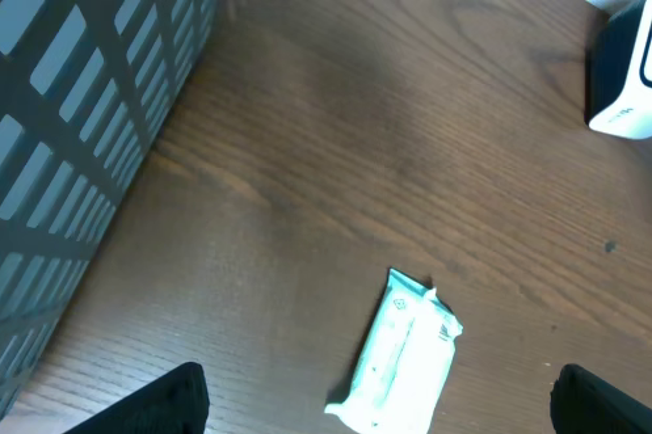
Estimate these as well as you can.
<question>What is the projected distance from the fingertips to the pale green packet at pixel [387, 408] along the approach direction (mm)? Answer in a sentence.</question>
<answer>Ignoring sideways offset, the pale green packet at pixel [387, 408] is ahead of the fingertips along the gripper's pointing direction by 163 mm.</answer>
